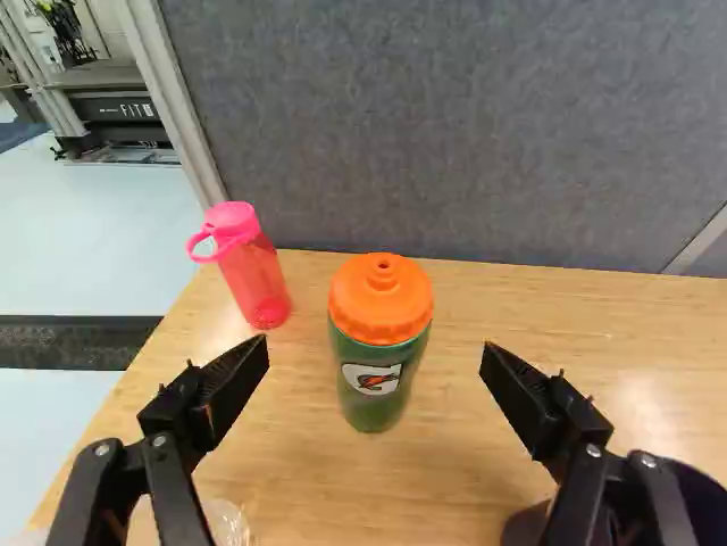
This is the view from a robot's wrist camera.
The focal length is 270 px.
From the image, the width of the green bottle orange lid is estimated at 6.5 cm.
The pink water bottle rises 17.2 cm from the work surface.
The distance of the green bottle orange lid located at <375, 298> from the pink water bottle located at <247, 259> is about 19.9 cm.
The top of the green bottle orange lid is 21.4 cm above the work surface.
